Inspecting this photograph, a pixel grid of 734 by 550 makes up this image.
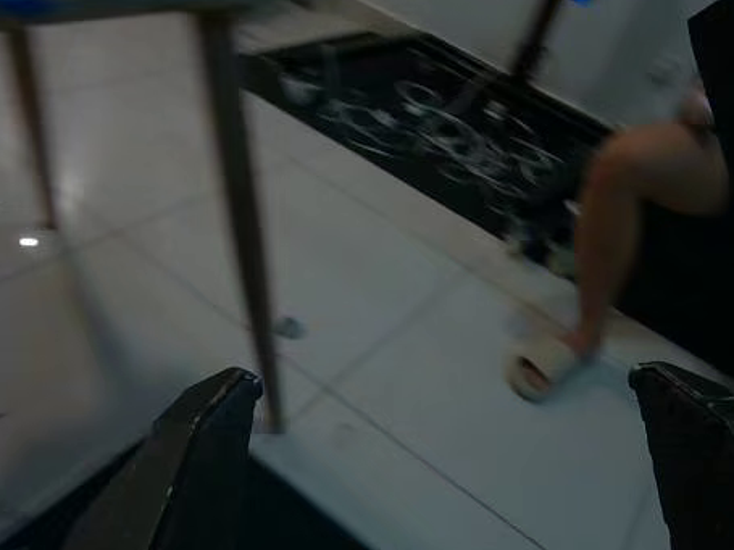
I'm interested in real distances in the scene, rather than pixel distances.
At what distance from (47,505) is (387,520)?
479 mm

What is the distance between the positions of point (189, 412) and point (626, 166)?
1.175m

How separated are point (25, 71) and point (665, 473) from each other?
1198mm

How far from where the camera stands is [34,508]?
901 mm

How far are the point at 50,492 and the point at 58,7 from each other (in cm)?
69.9

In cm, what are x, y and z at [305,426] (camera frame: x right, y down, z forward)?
(-10.1, 25.2, 109.5)

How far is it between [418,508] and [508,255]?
0.776m

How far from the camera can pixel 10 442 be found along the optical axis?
963 millimetres

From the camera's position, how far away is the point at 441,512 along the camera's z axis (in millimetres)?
1020

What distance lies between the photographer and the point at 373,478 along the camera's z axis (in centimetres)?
104.2

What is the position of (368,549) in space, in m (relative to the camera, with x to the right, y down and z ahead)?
(0.002, 0.398, 0.943)

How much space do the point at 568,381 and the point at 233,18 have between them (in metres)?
0.957

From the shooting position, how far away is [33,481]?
927 mm

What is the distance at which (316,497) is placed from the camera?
0.995 metres

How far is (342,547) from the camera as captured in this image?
0.935 m

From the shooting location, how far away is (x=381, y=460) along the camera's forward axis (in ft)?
3.522

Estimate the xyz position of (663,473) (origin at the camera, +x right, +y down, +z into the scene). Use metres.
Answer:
(0.046, 0.031, 0.099)

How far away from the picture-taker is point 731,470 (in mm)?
78
